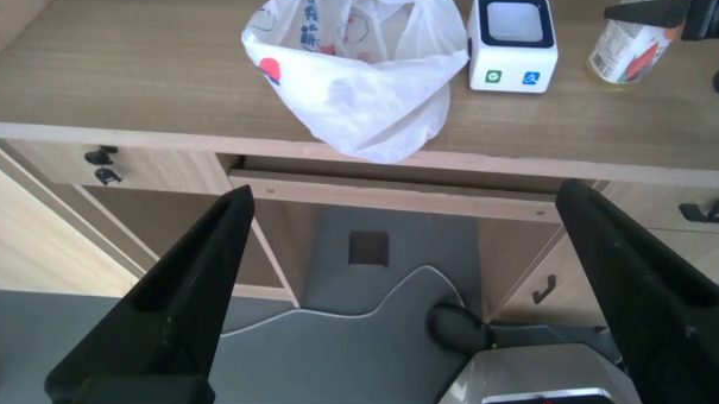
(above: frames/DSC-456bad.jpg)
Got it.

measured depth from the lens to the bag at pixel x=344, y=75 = 16 inches
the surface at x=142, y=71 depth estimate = 21 inches
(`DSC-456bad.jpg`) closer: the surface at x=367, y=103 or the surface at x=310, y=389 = the surface at x=367, y=103
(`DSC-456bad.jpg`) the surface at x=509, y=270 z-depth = 34 inches
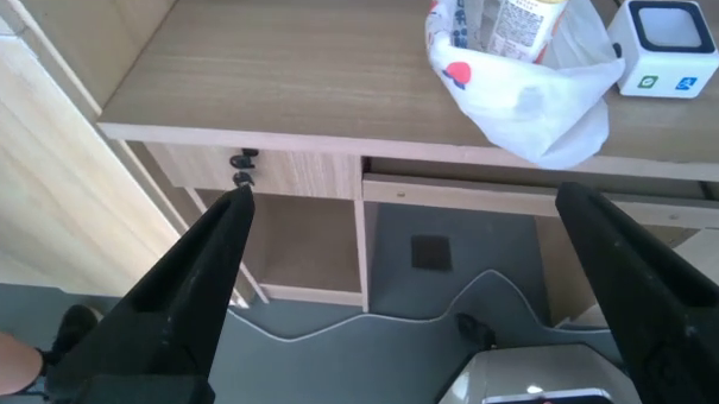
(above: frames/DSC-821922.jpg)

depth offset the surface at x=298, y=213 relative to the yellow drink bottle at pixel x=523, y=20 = 27 inches
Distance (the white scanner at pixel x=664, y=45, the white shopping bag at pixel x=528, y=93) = 9 inches
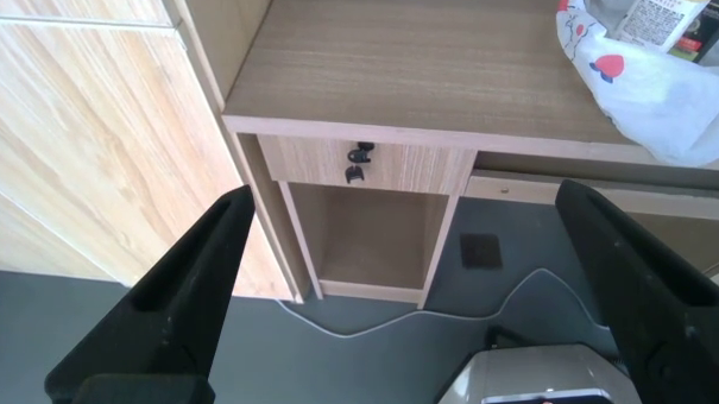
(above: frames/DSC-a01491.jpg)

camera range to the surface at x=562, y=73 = 21 inches
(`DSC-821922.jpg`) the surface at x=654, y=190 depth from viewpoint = 21 inches
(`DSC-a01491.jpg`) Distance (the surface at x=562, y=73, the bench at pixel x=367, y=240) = 26 inches
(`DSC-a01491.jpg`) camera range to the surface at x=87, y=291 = 45 inches
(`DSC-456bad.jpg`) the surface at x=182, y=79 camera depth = 21 inches
